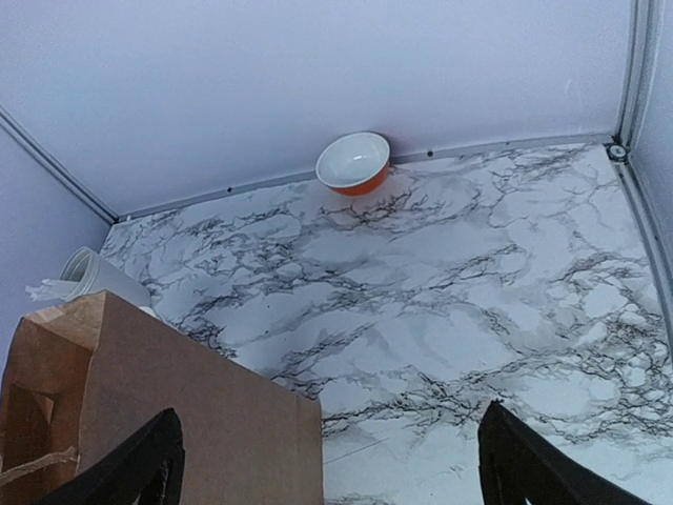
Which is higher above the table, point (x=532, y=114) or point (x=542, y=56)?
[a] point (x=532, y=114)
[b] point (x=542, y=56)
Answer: b
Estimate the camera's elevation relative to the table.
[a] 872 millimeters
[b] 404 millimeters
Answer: b
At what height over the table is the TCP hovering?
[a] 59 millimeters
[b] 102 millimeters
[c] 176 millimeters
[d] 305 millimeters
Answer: d
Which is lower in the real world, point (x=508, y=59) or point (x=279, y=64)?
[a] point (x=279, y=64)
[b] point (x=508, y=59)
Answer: b
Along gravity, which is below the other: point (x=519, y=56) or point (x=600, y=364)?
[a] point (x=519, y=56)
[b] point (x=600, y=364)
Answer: b
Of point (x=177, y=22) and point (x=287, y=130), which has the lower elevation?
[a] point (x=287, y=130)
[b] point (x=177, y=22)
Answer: a
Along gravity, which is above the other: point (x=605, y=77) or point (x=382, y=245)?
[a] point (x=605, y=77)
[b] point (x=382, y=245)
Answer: a
